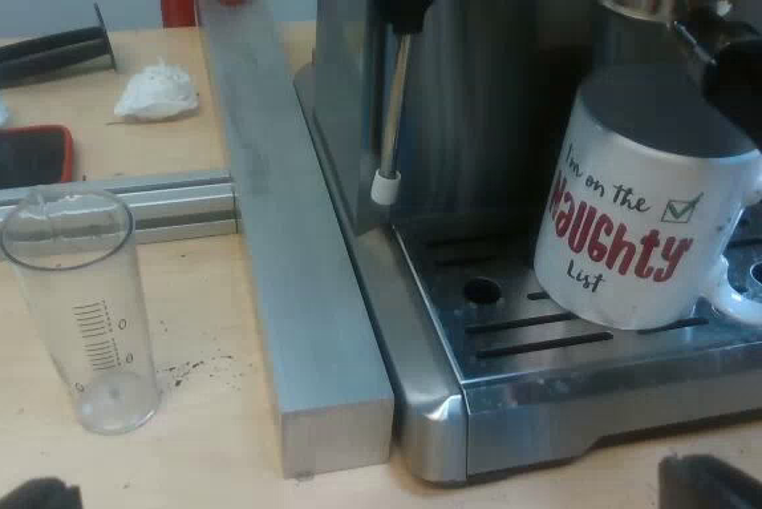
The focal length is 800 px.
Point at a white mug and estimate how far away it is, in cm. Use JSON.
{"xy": [657, 178], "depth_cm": 31.1}
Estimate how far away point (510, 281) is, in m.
0.39
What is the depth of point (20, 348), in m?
0.43
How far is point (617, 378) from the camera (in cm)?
35.7
